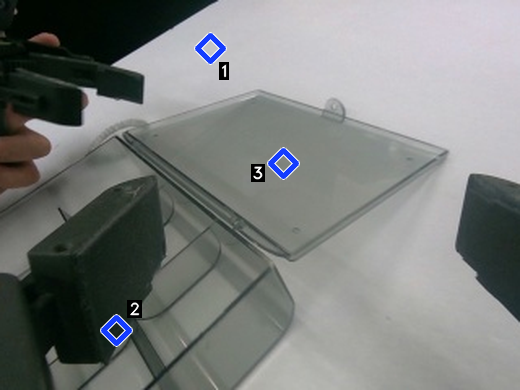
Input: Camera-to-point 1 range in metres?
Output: 0.446 metres
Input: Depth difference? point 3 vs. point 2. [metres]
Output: 0.168 metres
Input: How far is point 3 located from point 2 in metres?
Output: 0.181 metres
